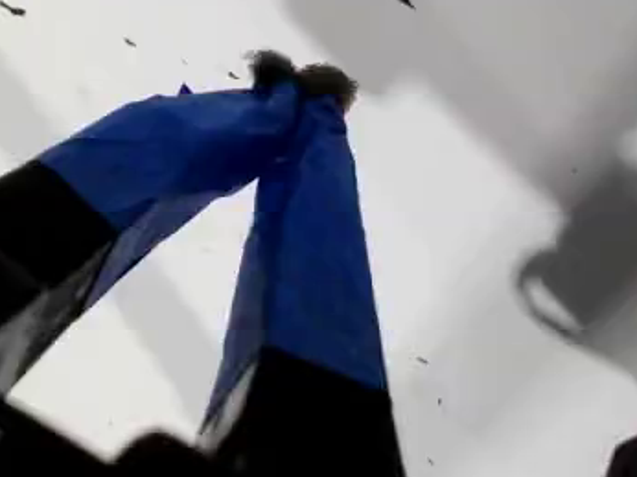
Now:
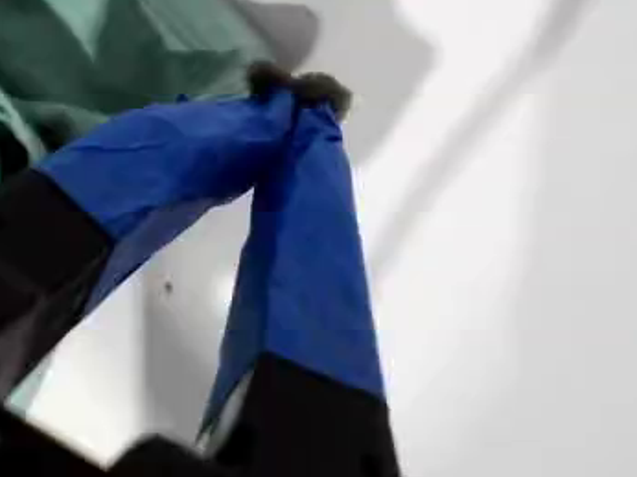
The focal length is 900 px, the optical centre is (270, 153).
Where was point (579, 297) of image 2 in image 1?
out of view
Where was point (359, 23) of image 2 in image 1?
out of view
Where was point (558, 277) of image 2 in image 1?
out of view
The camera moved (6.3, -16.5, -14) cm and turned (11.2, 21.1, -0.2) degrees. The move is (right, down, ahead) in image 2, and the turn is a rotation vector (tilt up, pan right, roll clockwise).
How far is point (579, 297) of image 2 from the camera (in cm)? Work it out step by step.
In image 1: out of view, so can't triangulate
Depth ≈ 24.3 cm
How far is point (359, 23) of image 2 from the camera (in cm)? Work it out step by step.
In image 1: out of view, so can't triangulate
Depth ≈ 23.3 cm
